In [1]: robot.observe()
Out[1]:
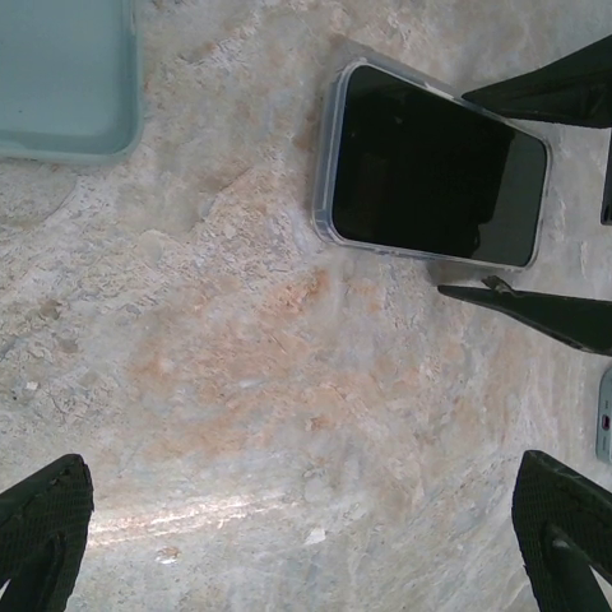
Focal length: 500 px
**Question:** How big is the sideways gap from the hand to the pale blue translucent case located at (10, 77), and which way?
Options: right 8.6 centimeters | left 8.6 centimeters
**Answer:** left 8.6 centimeters

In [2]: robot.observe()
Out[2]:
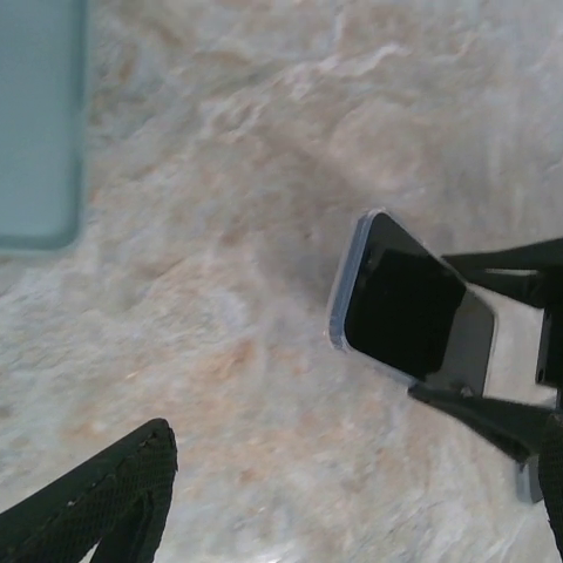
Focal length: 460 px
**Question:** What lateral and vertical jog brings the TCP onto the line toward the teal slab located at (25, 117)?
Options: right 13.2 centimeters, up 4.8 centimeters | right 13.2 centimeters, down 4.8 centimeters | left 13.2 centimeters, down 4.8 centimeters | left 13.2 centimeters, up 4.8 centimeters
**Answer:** left 13.2 centimeters, up 4.8 centimeters

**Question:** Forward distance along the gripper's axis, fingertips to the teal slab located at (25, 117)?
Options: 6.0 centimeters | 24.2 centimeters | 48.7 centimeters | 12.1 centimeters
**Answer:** 12.1 centimeters

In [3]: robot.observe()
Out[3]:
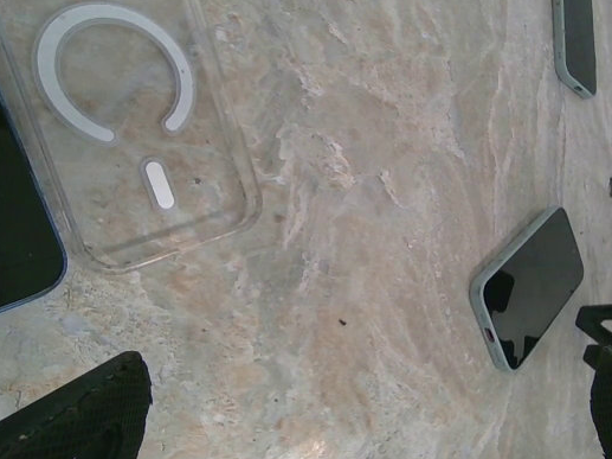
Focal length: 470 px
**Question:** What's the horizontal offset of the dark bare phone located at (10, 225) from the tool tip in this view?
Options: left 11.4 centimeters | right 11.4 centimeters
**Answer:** left 11.4 centimeters

